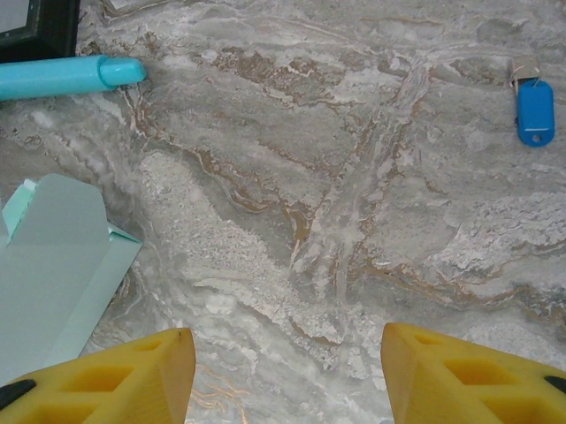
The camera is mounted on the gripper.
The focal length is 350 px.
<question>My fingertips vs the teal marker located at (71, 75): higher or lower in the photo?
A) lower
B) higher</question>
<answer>A</answer>
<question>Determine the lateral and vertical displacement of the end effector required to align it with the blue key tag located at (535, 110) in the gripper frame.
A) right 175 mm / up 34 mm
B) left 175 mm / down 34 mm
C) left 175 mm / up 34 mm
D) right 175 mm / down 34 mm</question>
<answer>A</answer>
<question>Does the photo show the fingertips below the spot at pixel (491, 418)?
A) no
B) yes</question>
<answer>A</answer>
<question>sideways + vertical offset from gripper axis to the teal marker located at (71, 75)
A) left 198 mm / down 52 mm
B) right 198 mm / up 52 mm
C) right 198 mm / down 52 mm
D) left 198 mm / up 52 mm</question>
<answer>D</answer>
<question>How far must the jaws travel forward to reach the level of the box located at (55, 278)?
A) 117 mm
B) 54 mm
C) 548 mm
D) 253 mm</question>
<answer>A</answer>
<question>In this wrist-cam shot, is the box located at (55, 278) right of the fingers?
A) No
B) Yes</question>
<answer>A</answer>
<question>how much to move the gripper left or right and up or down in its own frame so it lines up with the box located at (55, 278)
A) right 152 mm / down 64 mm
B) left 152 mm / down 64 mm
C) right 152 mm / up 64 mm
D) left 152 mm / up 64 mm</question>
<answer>B</answer>
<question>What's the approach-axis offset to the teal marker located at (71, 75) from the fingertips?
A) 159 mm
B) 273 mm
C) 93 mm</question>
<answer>B</answer>
